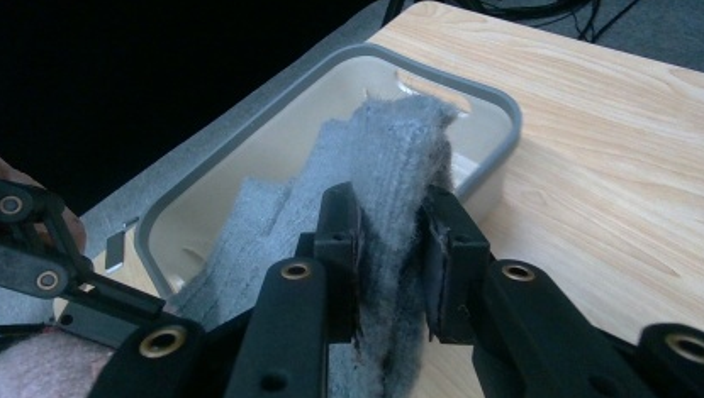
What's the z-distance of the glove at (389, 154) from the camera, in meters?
0.094
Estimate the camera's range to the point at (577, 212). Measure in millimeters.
287
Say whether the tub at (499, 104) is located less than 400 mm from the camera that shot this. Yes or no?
yes
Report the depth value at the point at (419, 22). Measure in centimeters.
48.1
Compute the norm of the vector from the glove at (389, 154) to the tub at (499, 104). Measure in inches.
7.9
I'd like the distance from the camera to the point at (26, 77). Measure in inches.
32.4
